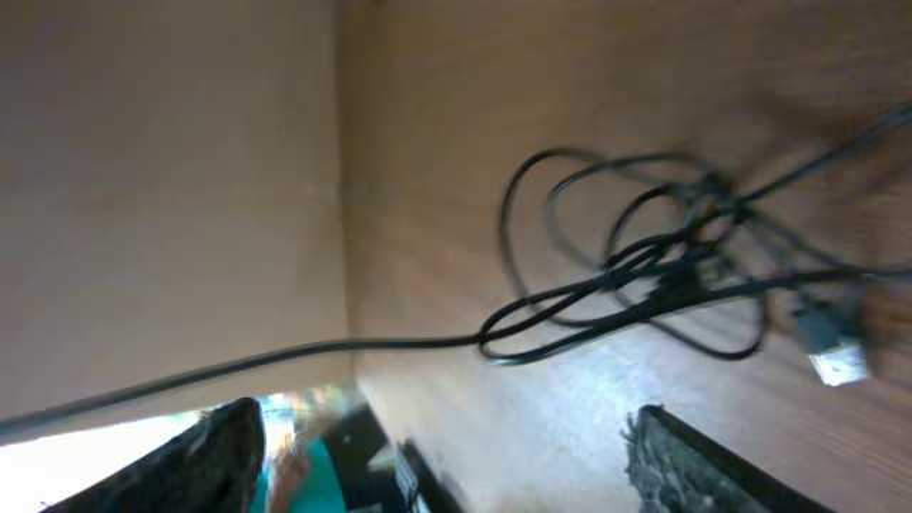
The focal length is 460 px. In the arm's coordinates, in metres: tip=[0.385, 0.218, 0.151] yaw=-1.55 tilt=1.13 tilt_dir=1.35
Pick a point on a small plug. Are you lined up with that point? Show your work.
Small plug: at (831, 332)
Going straight down, the gripper lands at: (854, 316)
Offset right in the image ≈ -0.005 m
Offset up in the image ≈ -0.008 m
Image right, in the arm's axes = (cos(yaw), sin(yaw)) = (cos(-1.55), sin(-1.55)) = (0.021, -1.000)
Image up, in the arm's axes = (-sin(yaw), cos(yaw)) = (1.000, 0.021)
Move = offset right × image right + offset up × image up = -0.005 × (0.021, -1.000) + (-0.008) × (1.000, 0.021) = (-0.008, 0.005) m
Goal = tip + move = (0.385, 0.218) + (-0.008, 0.005) = (0.377, 0.223) m
Length of the move = √((-0.008)² + 0.005²) = 0.009 m
Lined up (within 0.02 m)? 0.009 < 0.02, so yes
